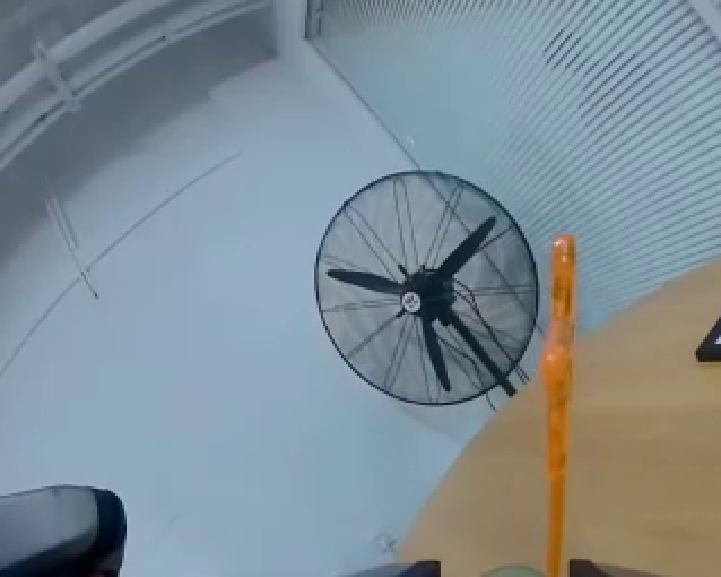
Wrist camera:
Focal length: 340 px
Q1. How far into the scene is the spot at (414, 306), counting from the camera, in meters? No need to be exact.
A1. 1.08 m

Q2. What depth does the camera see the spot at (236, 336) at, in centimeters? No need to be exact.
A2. 147 cm

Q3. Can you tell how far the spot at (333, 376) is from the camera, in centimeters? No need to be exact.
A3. 143 cm

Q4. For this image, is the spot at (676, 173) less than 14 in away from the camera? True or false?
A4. false

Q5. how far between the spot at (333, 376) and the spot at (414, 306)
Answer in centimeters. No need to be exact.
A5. 54 cm

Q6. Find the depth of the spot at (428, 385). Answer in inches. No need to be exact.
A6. 45 in

